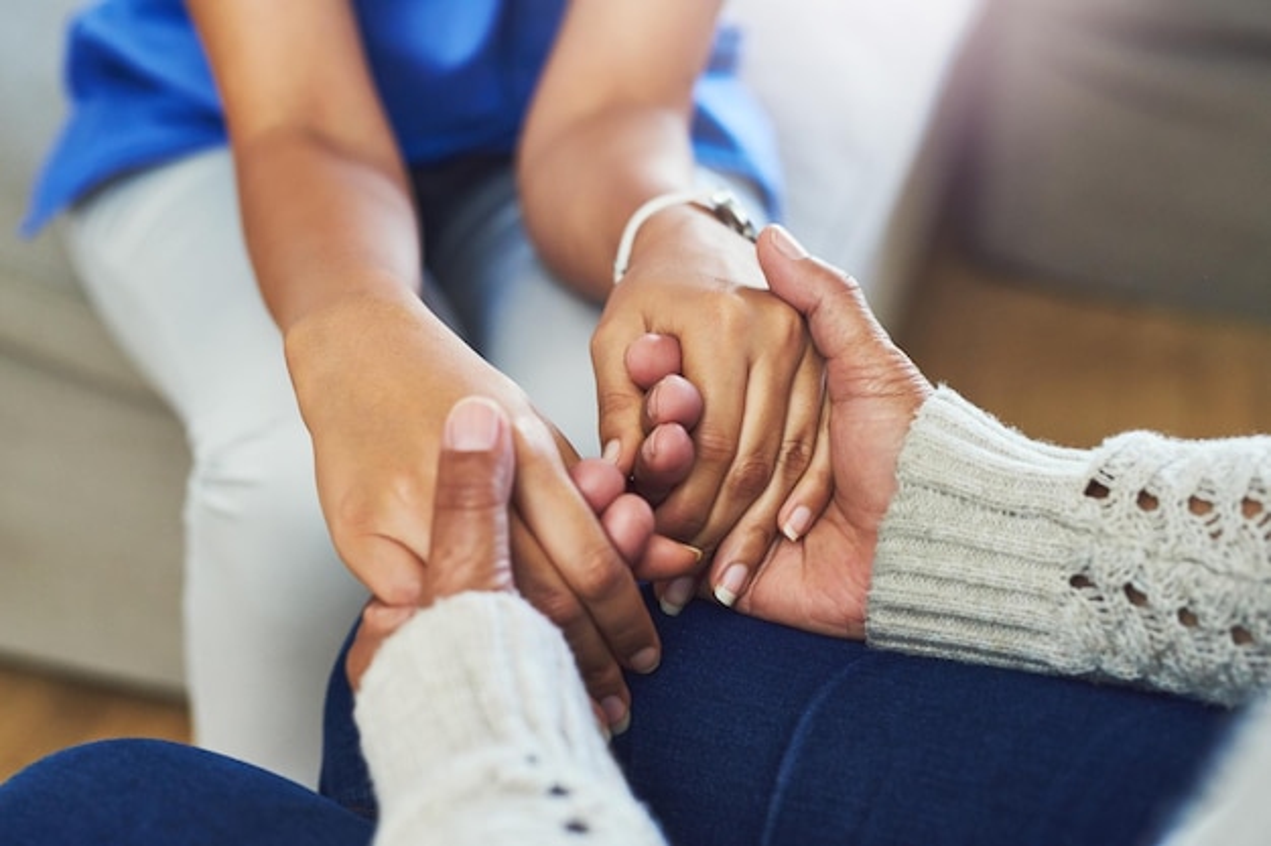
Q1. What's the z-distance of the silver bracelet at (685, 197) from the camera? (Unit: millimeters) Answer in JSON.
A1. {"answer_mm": 763}

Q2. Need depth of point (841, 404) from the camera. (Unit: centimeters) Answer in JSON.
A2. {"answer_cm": 69.0}

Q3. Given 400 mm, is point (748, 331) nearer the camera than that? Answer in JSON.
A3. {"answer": false}

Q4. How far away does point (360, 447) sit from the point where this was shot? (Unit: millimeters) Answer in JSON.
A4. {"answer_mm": 663}

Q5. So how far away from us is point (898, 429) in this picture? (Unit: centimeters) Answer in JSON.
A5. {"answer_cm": 66.9}

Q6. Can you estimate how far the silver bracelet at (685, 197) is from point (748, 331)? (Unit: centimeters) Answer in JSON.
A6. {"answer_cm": 9.3}

